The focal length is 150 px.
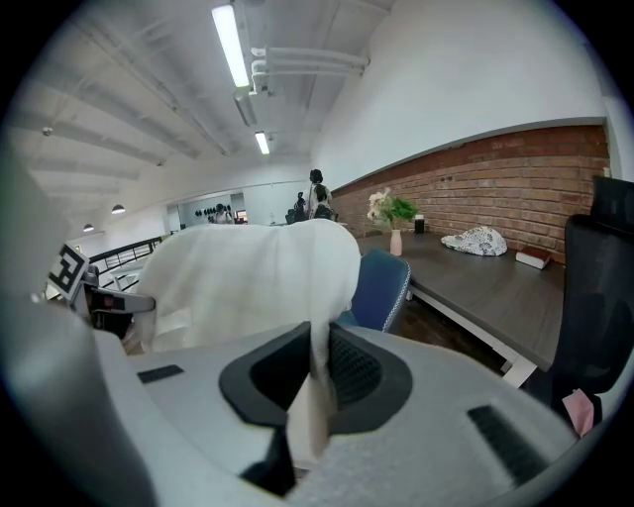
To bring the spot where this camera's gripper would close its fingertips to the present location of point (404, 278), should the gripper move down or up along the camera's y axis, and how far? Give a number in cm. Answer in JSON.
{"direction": "down", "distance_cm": 4.1}

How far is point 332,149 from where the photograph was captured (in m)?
2.652

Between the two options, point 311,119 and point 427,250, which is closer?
point 427,250

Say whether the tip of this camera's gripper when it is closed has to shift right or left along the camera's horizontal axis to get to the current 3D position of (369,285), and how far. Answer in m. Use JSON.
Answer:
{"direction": "right", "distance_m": 0.231}

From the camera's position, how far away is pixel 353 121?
5.595ft

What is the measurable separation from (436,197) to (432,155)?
0.350m

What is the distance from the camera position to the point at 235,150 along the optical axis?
4.047 meters

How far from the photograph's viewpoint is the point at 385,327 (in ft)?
1.309

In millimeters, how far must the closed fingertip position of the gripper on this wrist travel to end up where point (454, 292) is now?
474

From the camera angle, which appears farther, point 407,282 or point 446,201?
point 446,201

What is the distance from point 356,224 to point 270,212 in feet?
10.426

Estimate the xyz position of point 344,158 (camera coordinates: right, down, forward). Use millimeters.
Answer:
(440, -1523, 2277)

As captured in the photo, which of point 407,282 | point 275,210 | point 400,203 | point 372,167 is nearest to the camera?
point 407,282

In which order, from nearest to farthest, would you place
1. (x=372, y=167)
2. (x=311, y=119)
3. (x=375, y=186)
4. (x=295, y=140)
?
1. (x=372, y=167)
2. (x=375, y=186)
3. (x=311, y=119)
4. (x=295, y=140)

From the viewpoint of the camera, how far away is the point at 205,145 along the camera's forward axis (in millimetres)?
3383

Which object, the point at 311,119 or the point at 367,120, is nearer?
the point at 367,120

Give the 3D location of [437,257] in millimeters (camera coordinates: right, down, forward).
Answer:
(563, 39, 599)

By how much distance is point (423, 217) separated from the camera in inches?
43.76

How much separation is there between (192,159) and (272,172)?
3.101 metres

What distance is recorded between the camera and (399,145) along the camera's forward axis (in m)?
1.114

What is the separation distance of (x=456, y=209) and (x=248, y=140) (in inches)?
197.86

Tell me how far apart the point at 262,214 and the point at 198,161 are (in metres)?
3.111

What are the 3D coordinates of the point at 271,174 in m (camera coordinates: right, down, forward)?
(-1.508, -2.456, 4.509)

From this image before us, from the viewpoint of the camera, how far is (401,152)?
1.123m

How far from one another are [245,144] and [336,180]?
3.339m

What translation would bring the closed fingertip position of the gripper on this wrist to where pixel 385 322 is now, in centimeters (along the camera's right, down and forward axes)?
(21.2, 16.7, 29.9)

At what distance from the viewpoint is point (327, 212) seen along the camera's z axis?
185.0 centimetres
